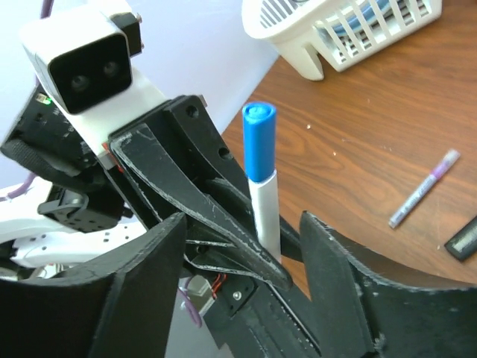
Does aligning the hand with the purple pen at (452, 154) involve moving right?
yes
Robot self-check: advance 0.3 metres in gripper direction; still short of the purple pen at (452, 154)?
no
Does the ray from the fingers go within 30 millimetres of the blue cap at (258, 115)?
no
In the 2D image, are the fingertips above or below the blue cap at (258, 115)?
below
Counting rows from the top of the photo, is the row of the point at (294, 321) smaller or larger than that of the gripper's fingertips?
larger
